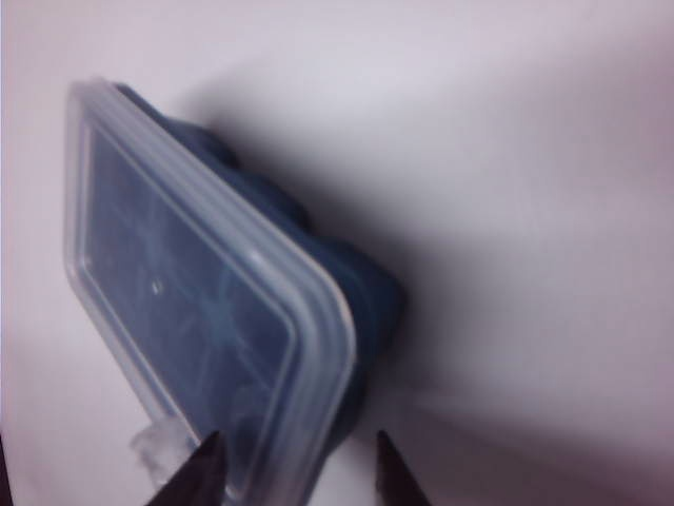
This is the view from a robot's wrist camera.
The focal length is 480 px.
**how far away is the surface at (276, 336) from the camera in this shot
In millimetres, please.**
95 millimetres

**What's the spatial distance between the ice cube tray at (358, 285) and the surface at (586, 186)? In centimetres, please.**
4.6 centimetres

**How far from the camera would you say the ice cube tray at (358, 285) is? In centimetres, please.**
9.7 centimetres

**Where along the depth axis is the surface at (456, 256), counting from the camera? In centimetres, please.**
10.7 centimetres

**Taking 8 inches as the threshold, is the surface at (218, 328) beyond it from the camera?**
no

